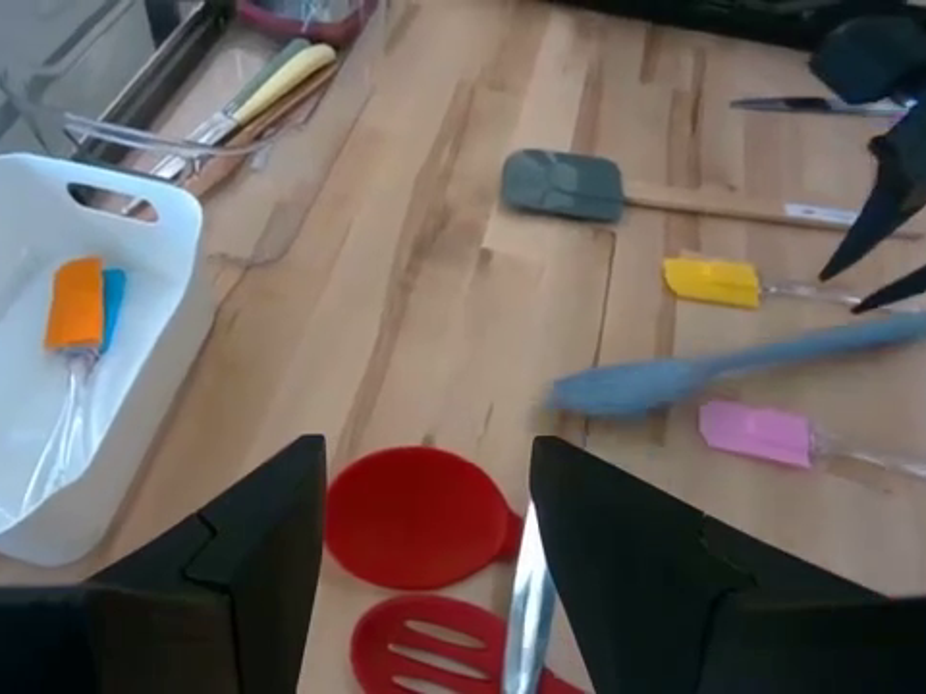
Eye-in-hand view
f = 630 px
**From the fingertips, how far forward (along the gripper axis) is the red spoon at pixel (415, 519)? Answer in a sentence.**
The red spoon at pixel (415, 519) lies ahead of the gripper tips, along the gripper axis, by 0.153 m.

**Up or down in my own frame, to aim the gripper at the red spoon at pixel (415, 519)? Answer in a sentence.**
To aim directly at the red spoon at pixel (415, 519), the end effector must shift, in its own frame, down.

